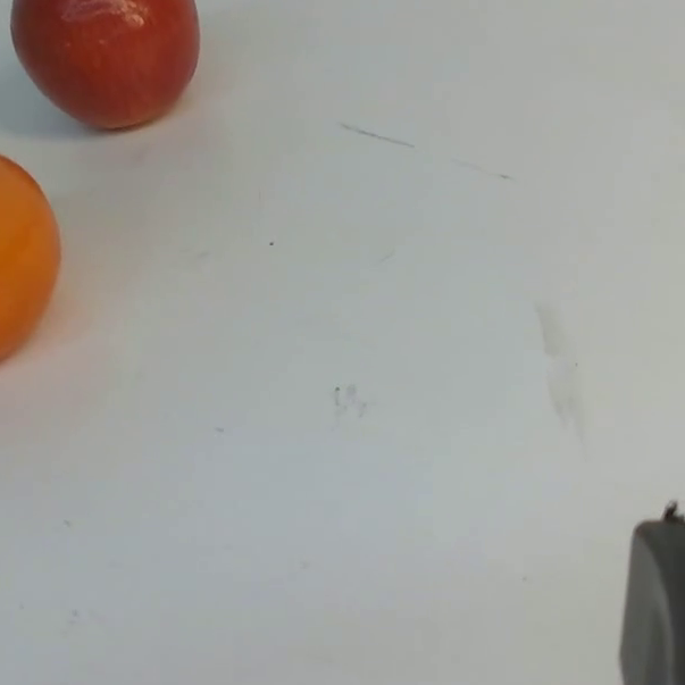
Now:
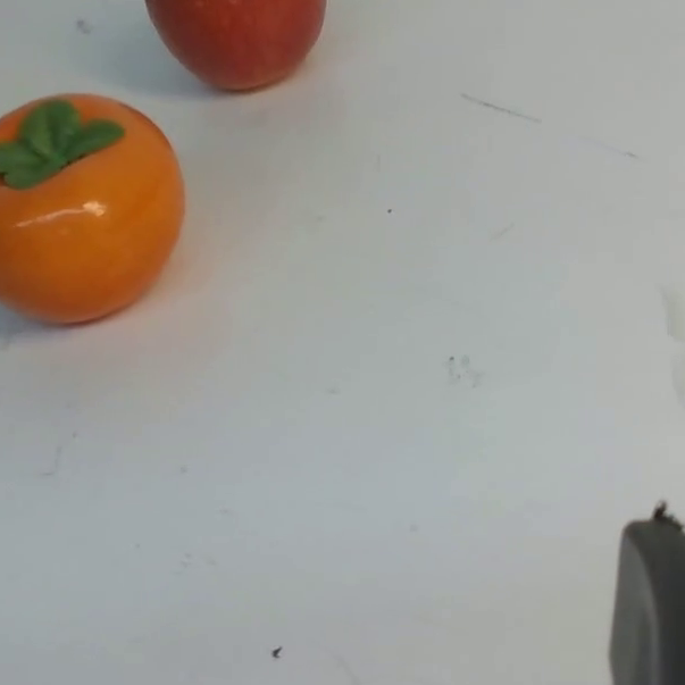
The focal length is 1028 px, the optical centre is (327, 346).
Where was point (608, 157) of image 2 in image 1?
[482, 179]
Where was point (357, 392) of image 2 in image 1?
[244, 430]
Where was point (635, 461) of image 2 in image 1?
[519, 480]
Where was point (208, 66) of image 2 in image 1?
[83, 106]
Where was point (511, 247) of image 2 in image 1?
[392, 273]
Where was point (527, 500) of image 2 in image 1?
[416, 527]
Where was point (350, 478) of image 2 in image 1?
[239, 519]
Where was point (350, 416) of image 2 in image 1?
[238, 455]
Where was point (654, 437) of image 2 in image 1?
[536, 455]
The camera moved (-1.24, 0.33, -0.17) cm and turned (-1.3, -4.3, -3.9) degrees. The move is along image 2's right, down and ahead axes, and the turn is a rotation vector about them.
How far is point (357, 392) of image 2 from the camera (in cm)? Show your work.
Same point in image 1: (244, 430)
Lens distortion: small
With the camera's turn undone = (244, 430) rotated by (1.3, 4.3, 3.9) degrees = (317, 403)
Parallax in x = 317 - 357 = -40 px
Pixels from centre = 317 - 327 = -10 px
Depth = (focal length * move right - pixels from centre * move ahead) / parallax = (1028 * (-1.24) - (-10) * (-0.17)) / (-40) = (-1274.72 - 1.7) / (-40) = -1276.42 / (-40) = 31.9 cm
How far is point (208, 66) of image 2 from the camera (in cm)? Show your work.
Same point in image 1: (83, 106)
Lens distortion: small
With the camera's turn undone = (83, 106) rotated by (1.3, 4.3, 3.9) degrees = (179, 72)
Parallax in x = 179 - 208 = -29 px
Pixels from centre = 179 - 327 = -148 px
Depth = (focal length * move right - pixels from centre * move ahead) / parallax = (1028 * (-1.24) - (-148) * (-0.17)) / (-29) = (-1274.72 - 25.16) / (-29) = -1299.88 / (-29) = 44.8 cm
